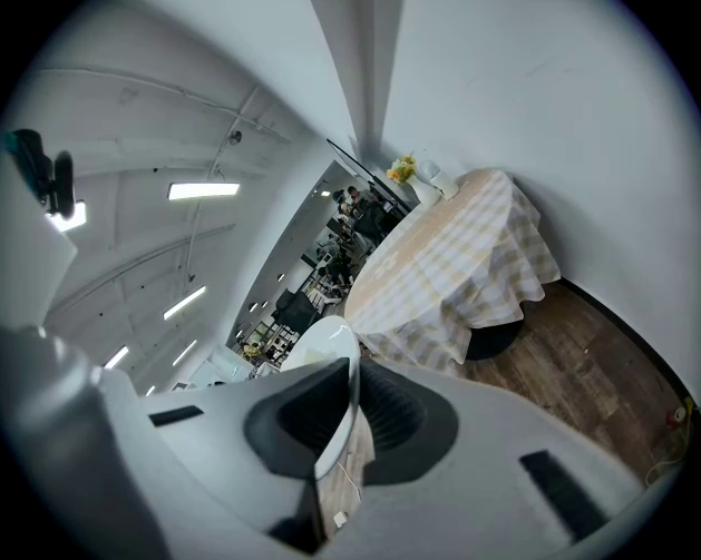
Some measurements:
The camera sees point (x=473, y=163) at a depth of 0.59 m.
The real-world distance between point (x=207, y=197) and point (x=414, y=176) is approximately 3.34 m.
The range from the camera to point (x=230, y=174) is 2.30 m.
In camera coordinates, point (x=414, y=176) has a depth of 0.77 m.
